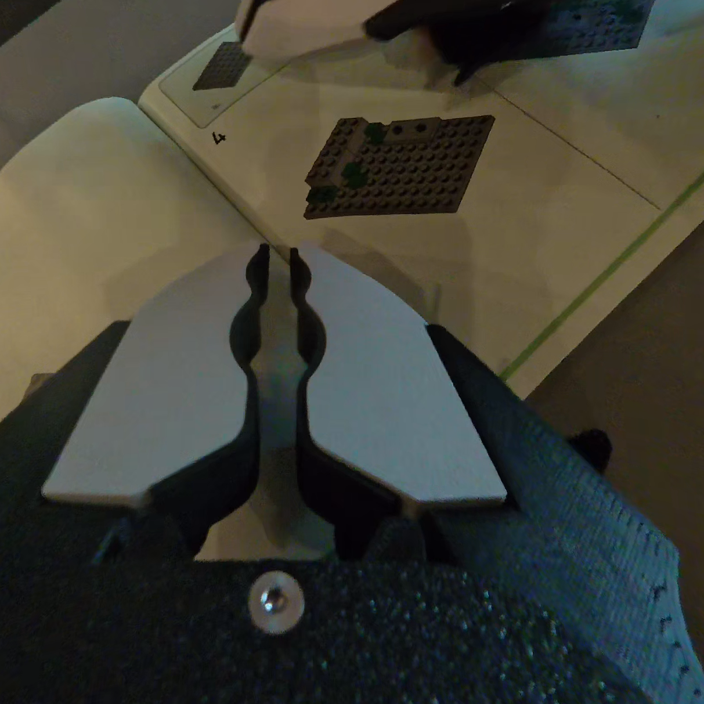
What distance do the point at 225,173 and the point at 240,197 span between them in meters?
0.012

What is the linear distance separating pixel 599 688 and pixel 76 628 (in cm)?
5.0

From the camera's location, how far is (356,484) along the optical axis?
0.071 metres

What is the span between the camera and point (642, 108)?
0.561 feet

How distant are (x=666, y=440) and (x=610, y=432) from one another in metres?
0.015

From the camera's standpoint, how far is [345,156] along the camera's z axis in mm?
165

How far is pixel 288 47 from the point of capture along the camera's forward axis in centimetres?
14.1

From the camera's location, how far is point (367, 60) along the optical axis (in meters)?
0.171

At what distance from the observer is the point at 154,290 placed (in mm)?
146

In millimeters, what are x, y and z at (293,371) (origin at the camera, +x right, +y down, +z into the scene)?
(-20, 5, 151)

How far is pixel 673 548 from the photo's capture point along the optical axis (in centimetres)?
15.3

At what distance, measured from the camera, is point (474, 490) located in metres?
0.071

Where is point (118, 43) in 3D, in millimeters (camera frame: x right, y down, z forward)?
(-102, -135, 173)

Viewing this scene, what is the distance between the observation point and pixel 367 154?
16.5cm

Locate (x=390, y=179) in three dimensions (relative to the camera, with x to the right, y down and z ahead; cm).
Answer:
(1.3, -6.3, 16.4)
